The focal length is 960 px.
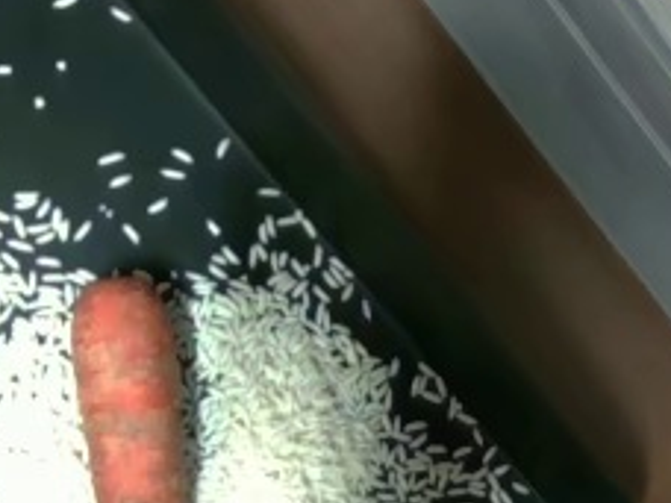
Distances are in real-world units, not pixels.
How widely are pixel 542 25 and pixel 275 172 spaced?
0.09m

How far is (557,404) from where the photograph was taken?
0.31 meters

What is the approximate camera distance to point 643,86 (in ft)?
0.79

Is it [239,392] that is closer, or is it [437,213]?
[239,392]

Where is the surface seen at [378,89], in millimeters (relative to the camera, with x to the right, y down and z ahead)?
(13, -50, 305)

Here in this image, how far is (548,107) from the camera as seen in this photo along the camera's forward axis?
0.29 meters

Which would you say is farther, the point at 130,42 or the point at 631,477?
the point at 631,477

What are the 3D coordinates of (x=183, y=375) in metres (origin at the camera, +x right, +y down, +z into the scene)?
(-0.044, 0.037, 0.279)

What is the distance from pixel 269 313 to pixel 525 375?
0.256 feet

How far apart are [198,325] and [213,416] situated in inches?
1.07

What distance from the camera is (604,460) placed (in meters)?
0.31

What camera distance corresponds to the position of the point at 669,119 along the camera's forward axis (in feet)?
0.78

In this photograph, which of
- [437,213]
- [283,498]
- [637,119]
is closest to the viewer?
[637,119]

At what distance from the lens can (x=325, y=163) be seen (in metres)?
0.28

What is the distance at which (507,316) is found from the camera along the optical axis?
0.31 m

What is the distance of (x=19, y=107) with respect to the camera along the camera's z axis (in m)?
0.28

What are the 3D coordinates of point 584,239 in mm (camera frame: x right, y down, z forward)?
(81, -3, 315)

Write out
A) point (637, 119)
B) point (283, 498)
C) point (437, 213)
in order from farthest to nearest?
point (437, 213), point (283, 498), point (637, 119)

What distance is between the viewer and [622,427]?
0.31 meters

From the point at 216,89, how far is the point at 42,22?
0.05 metres

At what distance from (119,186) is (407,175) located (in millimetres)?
89
